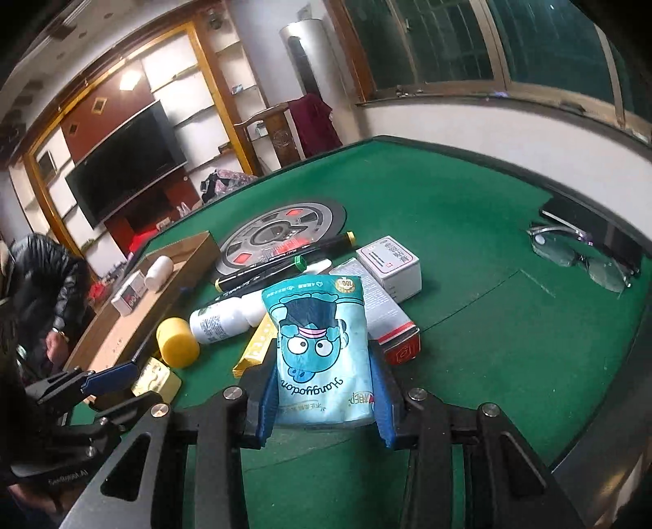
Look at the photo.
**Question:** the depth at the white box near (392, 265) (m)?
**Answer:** 0.180 m

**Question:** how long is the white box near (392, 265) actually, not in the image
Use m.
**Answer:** 0.055 m

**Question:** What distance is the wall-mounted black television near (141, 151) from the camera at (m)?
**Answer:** 1.541 m

